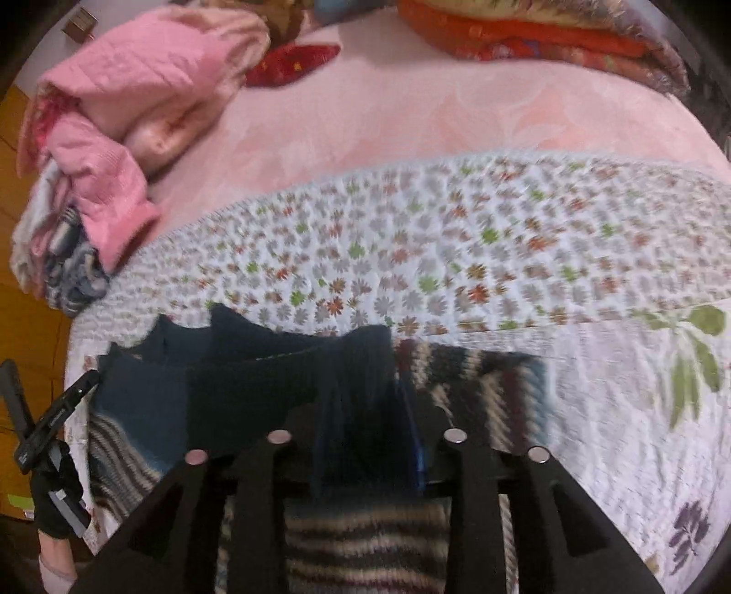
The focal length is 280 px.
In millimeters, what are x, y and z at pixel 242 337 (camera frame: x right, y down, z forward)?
(-93, 20, 197)

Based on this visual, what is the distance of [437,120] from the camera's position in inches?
9.57

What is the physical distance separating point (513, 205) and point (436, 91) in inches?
8.37

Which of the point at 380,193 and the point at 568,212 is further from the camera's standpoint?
the point at 380,193

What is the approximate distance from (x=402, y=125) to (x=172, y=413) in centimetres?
36.2

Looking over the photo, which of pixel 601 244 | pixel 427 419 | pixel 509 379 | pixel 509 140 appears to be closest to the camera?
pixel 427 419

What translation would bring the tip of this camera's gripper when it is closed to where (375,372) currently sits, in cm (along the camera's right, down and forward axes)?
(0.4, -0.3, 2.1)

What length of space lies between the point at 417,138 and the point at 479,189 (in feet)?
0.314

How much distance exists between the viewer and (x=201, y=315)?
0.246 m

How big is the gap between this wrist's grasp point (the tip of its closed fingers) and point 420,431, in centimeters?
5.1

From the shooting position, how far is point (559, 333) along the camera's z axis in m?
0.148

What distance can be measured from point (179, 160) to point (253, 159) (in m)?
0.283

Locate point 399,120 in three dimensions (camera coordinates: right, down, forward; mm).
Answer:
(39, -214, 260)

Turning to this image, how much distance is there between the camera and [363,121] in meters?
0.278

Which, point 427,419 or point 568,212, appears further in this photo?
point 568,212

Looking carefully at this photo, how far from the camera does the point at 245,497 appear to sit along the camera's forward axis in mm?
51

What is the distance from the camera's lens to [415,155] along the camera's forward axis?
0.764ft

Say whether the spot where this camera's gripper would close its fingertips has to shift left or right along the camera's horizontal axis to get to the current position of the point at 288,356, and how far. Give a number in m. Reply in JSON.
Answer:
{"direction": "left", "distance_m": 0.051}

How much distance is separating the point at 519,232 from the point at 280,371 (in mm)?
192

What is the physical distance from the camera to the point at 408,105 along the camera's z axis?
0.267 metres

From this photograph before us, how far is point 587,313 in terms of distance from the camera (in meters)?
0.144

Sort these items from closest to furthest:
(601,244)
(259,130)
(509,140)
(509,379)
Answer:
(509,379) < (601,244) < (509,140) < (259,130)

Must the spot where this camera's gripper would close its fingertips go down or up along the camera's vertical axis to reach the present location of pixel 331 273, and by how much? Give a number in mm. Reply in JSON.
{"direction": "up", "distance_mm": 66}

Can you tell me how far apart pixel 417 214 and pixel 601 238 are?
0.496 feet

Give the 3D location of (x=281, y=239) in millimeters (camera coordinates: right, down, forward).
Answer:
(-79, -67, 248)

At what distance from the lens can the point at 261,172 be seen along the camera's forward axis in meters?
0.303

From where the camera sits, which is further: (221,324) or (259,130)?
(259,130)
